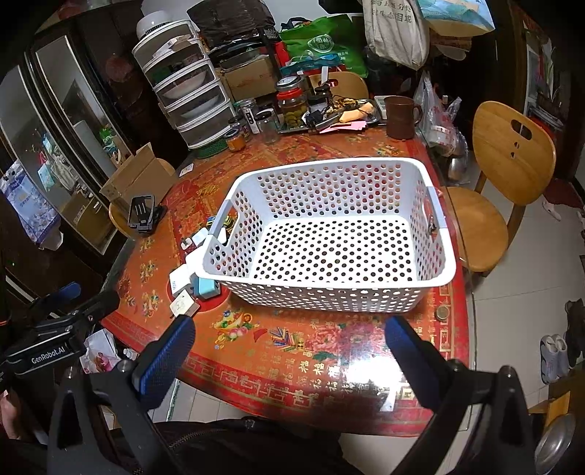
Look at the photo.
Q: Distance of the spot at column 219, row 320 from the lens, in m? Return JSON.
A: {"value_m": 0.372}
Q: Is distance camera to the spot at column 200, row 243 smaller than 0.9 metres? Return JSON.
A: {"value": true}
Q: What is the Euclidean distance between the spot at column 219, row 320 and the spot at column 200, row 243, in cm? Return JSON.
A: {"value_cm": 18.6}
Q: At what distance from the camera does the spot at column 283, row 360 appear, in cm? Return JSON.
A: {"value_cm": 30.2}
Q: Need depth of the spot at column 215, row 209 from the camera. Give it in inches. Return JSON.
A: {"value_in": 23.2}
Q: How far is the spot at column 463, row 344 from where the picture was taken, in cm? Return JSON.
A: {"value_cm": 22.9}
